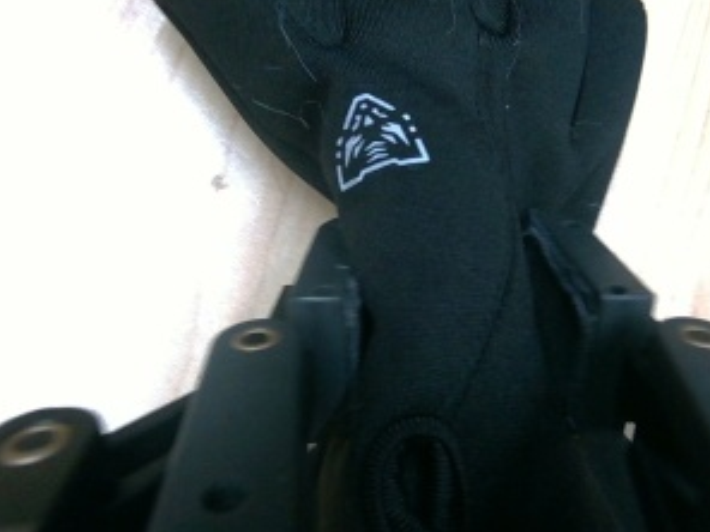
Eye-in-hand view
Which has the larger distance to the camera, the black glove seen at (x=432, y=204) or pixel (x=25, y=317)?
pixel (x=25, y=317)

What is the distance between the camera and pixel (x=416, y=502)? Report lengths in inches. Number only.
3.0

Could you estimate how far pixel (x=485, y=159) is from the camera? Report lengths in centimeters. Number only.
8.7

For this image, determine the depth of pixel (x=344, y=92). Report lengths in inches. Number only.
3.6

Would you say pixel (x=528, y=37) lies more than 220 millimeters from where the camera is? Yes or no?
no

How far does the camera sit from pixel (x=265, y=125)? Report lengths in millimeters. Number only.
107

